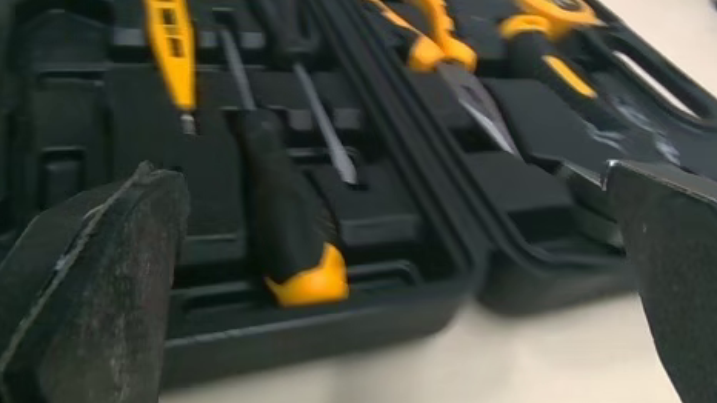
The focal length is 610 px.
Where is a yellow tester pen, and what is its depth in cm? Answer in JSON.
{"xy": [166, 13], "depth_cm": 27.8}
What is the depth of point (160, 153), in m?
0.20
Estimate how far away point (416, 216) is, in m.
0.21
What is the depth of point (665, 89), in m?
0.34
